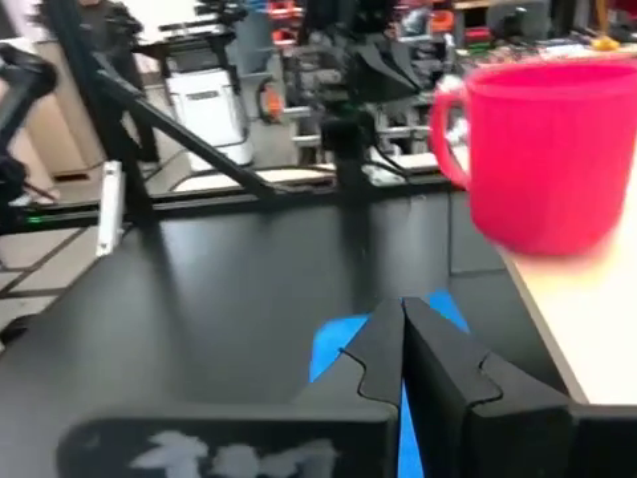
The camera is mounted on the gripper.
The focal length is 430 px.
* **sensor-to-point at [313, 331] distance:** 43 centimeters.
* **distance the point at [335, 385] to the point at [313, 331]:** 38 centimeters.
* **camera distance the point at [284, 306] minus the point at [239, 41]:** -303 centimeters.
